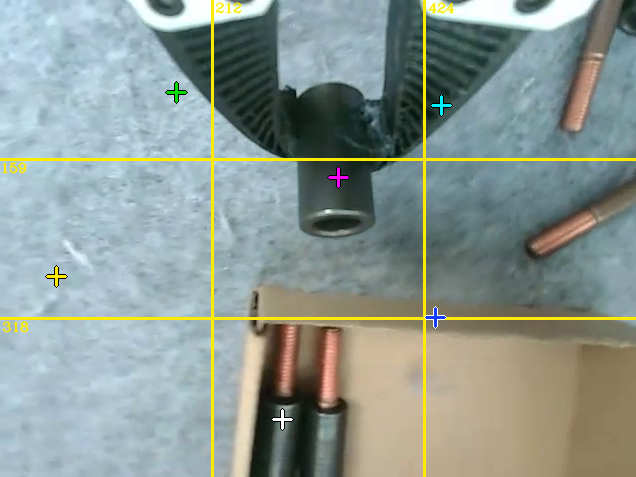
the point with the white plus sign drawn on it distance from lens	16.6 centimeters
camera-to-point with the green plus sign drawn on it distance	16.8 centimeters
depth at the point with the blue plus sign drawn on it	15.6 centimeters
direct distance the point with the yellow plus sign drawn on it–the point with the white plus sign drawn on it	10.1 centimeters
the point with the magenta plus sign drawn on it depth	10.4 centimeters
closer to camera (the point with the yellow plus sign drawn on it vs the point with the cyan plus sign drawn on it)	The point with the cyan plus sign drawn on it
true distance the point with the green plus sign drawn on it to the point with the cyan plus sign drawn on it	10.9 centimeters
